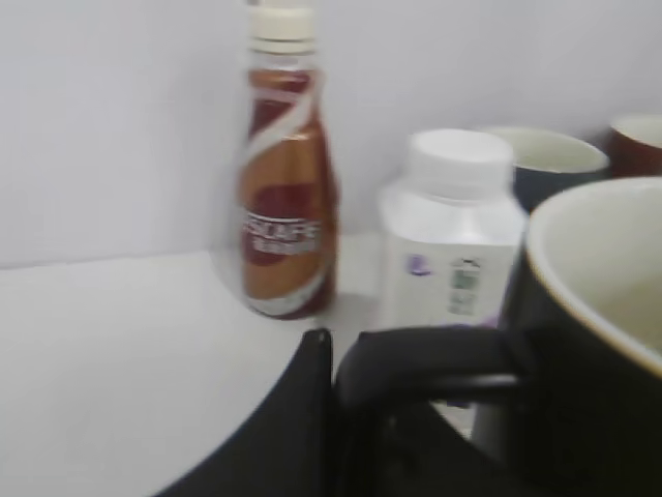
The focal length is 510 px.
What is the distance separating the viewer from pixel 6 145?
29.0 centimetres

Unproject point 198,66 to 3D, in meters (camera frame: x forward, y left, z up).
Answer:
(0.299, 0.078, 0.096)

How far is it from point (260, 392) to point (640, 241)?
17.3 centimetres

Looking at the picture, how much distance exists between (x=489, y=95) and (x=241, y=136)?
177 mm

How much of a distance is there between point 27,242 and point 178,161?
10.5 centimetres

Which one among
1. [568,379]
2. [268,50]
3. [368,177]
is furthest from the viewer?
[368,177]

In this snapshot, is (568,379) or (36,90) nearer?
(568,379)

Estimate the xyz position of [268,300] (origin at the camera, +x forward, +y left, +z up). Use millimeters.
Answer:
(278, 34, -38)

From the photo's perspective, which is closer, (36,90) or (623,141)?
(36,90)

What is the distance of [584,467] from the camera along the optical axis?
0.08 metres

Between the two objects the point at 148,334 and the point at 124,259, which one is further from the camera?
the point at 124,259

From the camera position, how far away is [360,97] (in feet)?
1.10

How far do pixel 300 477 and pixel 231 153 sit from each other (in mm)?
281

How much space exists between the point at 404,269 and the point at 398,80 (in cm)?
18.7

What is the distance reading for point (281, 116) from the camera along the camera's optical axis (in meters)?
0.24

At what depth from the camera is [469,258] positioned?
0.19m

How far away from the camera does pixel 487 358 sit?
0.266 ft

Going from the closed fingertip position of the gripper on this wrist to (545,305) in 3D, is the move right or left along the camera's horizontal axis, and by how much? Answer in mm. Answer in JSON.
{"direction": "right", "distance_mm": 32}

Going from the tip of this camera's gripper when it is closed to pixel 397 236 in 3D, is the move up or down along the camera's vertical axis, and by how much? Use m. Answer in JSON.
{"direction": "up", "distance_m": 0.033}

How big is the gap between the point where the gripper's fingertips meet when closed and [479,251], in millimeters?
87

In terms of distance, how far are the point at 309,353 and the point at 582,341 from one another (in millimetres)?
50

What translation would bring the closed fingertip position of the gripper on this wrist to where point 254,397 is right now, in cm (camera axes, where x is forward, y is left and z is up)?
(11.4, 3.8, -4.1)

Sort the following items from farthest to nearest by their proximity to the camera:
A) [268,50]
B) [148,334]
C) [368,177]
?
[368,177] > [148,334] > [268,50]

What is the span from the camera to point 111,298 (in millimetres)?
297

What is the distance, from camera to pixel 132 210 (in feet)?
1.07

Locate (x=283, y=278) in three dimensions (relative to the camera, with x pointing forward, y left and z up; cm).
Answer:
(27.0, 2.5, -2.5)

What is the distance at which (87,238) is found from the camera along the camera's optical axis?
326 millimetres
